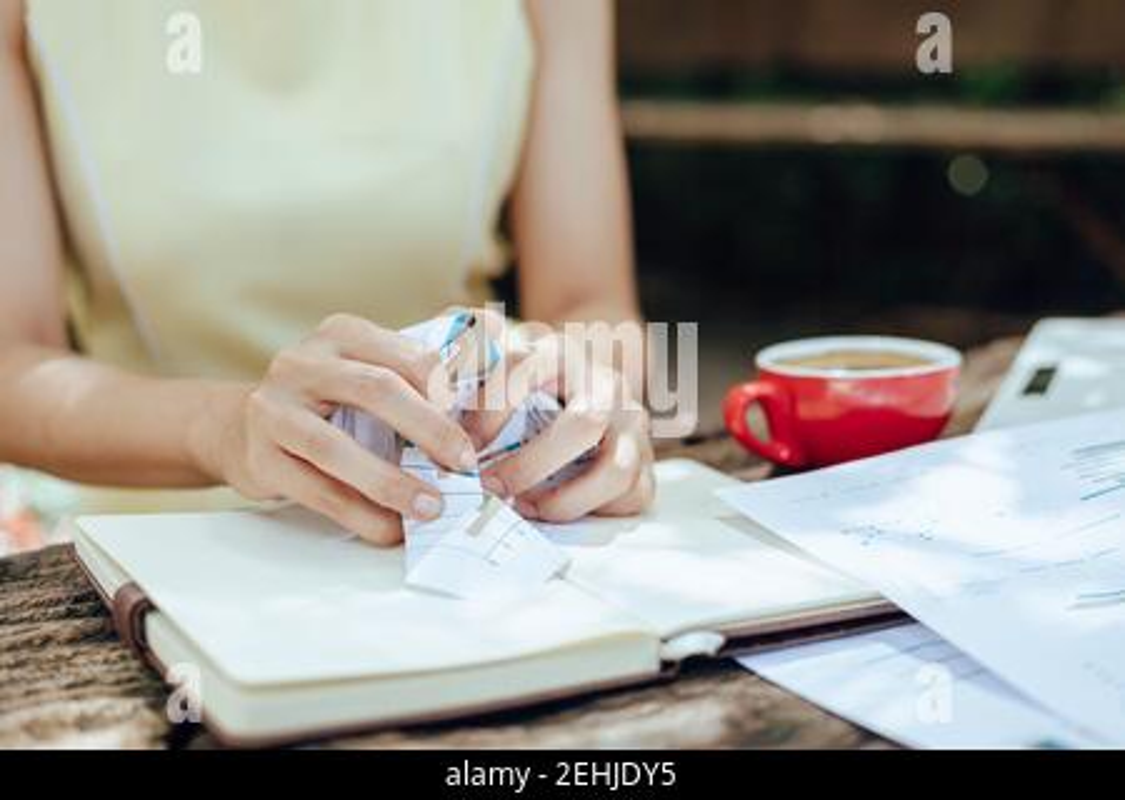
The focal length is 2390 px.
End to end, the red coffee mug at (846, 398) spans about 0.106 metres.
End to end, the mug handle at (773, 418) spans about 0.047 metres.
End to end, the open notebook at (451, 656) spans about 0.276 metres.
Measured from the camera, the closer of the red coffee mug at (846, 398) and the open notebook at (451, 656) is the open notebook.
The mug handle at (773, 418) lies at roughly 1.104 metres from the camera.
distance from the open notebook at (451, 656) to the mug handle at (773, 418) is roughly 0.330 metres
